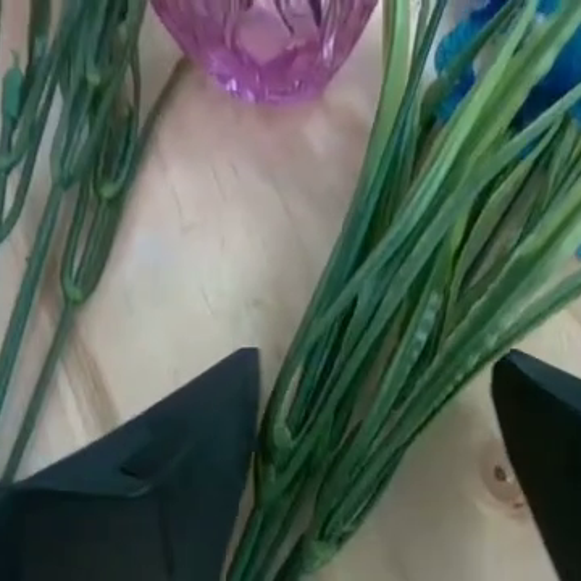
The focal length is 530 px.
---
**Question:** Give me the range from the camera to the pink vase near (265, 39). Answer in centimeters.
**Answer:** The depth is 12.7 cm.

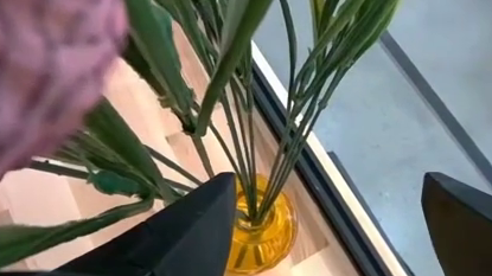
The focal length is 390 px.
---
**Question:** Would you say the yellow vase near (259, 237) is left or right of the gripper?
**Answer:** I'd say left.

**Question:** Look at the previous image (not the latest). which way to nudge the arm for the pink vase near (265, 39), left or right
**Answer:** Left!

